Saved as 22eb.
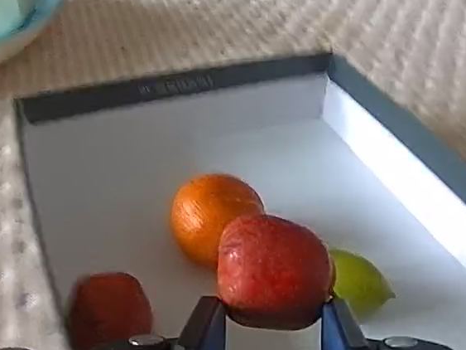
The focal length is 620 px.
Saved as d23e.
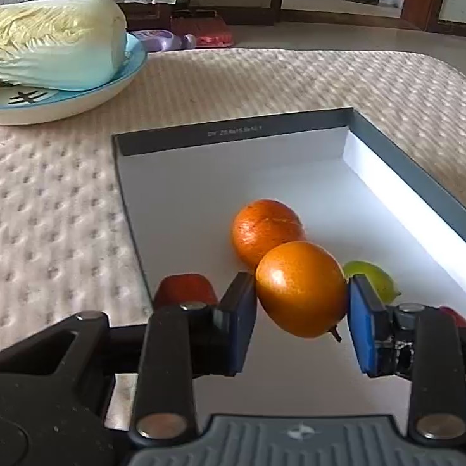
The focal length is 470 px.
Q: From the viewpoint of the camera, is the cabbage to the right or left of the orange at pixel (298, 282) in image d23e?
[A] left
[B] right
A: A
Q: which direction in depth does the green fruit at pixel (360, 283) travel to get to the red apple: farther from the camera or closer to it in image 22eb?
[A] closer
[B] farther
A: A
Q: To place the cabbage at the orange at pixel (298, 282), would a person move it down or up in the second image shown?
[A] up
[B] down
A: B
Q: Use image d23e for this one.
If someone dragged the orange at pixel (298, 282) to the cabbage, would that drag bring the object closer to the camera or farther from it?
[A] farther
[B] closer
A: A
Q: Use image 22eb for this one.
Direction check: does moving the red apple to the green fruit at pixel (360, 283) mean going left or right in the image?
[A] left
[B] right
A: B
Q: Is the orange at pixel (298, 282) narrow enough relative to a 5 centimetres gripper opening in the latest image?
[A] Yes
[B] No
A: A
